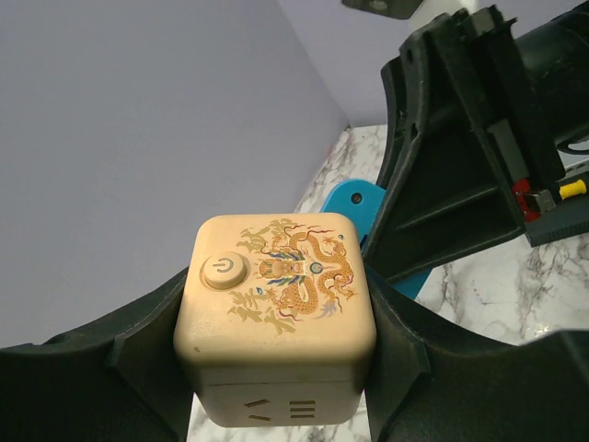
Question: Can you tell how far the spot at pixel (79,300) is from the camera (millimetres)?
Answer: approximately 566 millimetres

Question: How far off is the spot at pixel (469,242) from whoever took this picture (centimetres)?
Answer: approximately 17.0 centimetres

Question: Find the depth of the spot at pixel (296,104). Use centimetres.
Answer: approximately 84.7 centimetres

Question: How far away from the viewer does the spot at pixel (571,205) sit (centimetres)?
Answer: approximately 48.2 centimetres

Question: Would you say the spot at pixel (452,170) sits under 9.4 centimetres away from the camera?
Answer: no

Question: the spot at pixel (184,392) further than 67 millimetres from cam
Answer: yes

